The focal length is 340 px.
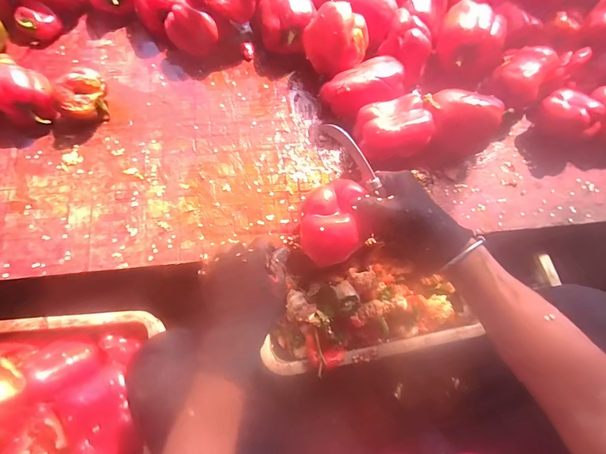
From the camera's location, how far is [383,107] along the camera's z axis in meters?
0.466

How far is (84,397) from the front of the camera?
471 millimetres

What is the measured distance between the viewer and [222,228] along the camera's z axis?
0.481 metres

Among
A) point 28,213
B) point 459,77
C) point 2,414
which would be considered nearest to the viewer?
point 2,414

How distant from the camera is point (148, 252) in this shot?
1.539 ft

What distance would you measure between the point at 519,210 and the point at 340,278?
0.930ft

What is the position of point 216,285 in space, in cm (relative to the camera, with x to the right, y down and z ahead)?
(-8.7, 5.8, 34.2)

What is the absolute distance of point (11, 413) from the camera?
1.440 feet

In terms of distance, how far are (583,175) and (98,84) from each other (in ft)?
2.439

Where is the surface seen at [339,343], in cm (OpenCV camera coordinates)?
(5.1, 16.3, 47.9)

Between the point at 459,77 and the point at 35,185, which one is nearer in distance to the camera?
the point at 35,185

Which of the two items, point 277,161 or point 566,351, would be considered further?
point 277,161

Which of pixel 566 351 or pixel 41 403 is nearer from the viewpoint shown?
pixel 566 351

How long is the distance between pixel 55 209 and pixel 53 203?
11mm

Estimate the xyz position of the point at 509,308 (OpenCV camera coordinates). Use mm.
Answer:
(197, 77, 320)

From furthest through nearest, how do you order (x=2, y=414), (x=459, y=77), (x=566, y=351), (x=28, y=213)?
(x=459, y=77)
(x=28, y=213)
(x=2, y=414)
(x=566, y=351)

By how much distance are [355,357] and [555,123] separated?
455 millimetres

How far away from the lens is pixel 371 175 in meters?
0.389

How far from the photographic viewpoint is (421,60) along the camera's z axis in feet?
1.635

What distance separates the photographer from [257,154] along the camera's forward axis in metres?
0.512

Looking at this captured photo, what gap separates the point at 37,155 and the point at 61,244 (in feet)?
0.493

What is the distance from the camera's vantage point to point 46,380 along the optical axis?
46.5 cm

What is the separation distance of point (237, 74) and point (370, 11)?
0.770 feet
